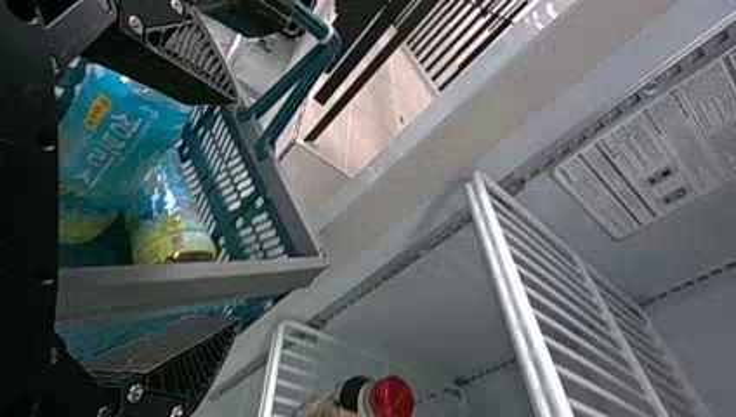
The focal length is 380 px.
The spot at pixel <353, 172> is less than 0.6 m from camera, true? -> no
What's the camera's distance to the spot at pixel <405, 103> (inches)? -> 92.3
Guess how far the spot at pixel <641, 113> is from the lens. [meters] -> 0.283
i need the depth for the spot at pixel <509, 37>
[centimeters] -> 26.6
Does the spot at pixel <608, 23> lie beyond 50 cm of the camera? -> no
